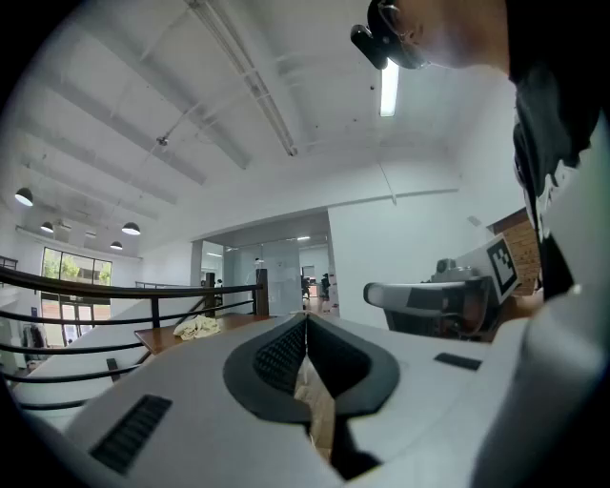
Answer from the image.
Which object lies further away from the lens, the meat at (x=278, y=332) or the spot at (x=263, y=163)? The camera can't see the meat from here.
In this picture, how far from the camera is the spot at (x=358, y=190)? (in meters) That's 2.20 meters.
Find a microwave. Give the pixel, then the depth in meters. There isn't a microwave in this view.
Locate any clothing and estimate the distance from the camera (meters). (x=198, y=327), 0.73 meters
